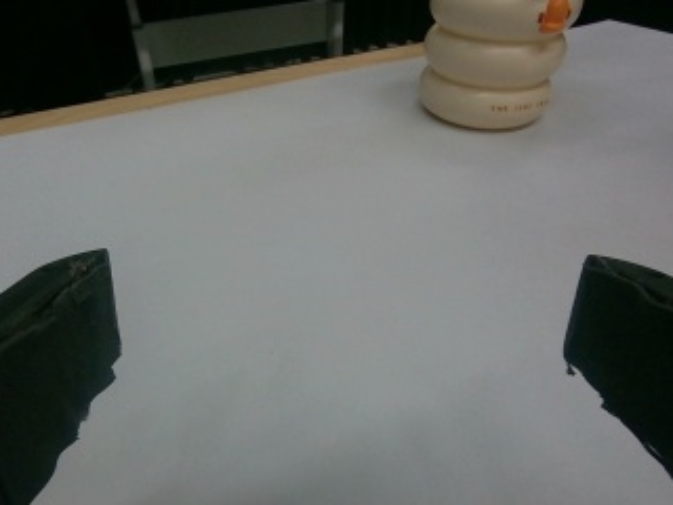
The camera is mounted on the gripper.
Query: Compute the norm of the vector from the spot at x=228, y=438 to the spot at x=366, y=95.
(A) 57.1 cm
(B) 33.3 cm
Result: B
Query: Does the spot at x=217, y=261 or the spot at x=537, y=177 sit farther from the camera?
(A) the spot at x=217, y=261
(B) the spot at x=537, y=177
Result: B
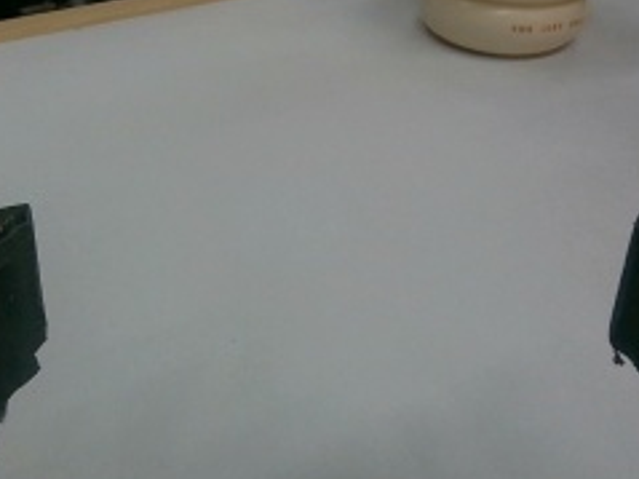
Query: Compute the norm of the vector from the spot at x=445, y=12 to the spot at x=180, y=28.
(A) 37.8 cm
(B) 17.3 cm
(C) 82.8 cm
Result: B
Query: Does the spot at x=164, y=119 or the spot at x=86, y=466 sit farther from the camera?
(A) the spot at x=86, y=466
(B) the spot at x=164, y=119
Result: B
